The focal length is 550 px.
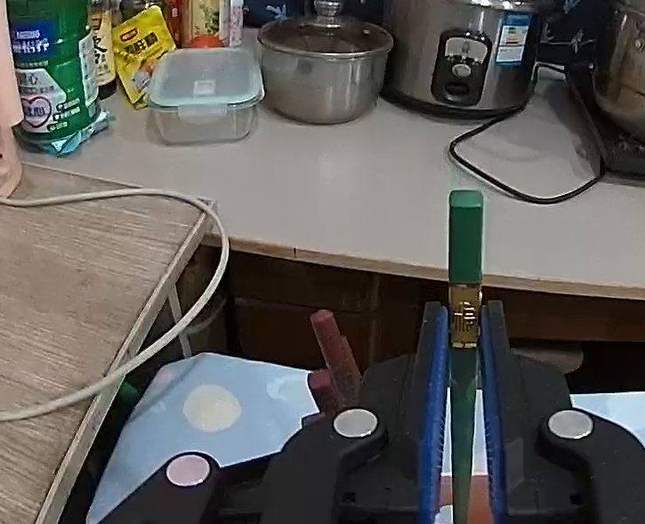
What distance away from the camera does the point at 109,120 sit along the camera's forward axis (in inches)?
26.99

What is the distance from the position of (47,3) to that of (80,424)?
1.471 ft

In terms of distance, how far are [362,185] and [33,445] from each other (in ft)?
1.436

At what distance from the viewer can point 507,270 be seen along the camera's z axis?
19.88 inches

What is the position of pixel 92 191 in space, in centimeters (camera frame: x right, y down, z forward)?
(-23.9, -6.1, 52.5)

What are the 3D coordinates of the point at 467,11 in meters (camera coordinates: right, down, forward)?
(0.179, -0.323, 0.635)

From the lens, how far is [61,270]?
445mm

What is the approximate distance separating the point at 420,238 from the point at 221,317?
352 mm

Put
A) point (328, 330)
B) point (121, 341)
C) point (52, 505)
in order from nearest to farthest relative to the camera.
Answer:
point (328, 330) → point (52, 505) → point (121, 341)

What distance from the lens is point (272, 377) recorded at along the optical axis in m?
0.454

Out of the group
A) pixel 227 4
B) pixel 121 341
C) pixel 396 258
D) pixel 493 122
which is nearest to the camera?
pixel 121 341

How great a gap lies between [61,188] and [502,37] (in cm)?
57.7

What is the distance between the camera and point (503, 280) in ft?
1.646

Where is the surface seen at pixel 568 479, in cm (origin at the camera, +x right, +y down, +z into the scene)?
(3.2, 3.2, 6.7)

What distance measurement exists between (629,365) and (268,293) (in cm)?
67.5

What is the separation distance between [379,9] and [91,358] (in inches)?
32.32

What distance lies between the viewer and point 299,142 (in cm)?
68.3

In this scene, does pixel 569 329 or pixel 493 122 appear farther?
pixel 493 122

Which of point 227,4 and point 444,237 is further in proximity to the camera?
point 227,4

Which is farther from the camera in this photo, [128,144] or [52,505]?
[128,144]

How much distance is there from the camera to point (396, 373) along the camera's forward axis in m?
0.100

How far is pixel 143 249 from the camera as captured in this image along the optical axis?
1.550 feet

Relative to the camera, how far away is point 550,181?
0.630 metres
